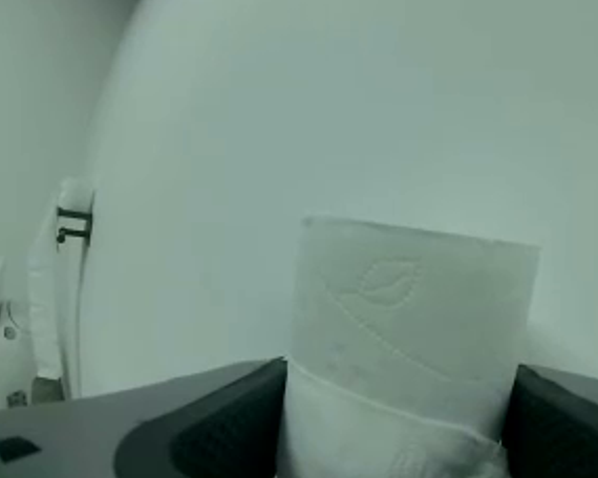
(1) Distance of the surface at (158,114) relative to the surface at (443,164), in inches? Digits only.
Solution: 22.4
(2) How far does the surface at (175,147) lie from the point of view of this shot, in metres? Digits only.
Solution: 0.465
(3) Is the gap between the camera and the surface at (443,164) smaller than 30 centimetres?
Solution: Yes
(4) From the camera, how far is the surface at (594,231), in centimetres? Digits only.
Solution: 10.0
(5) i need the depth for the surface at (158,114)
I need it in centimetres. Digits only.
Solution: 57.2
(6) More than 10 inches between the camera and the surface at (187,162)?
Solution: Yes
